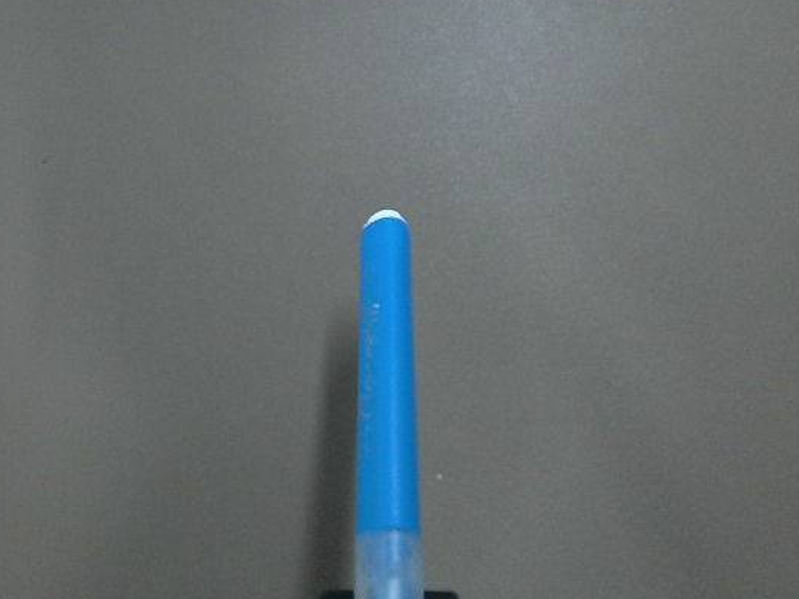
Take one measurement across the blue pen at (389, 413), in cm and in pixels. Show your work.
Real size: about 1.4 cm
Edges: (358, 413), (414, 413)
Size in pixels = 414 - 358 = 56 px
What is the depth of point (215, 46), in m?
0.295
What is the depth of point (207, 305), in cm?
27.3
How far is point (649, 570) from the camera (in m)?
0.246
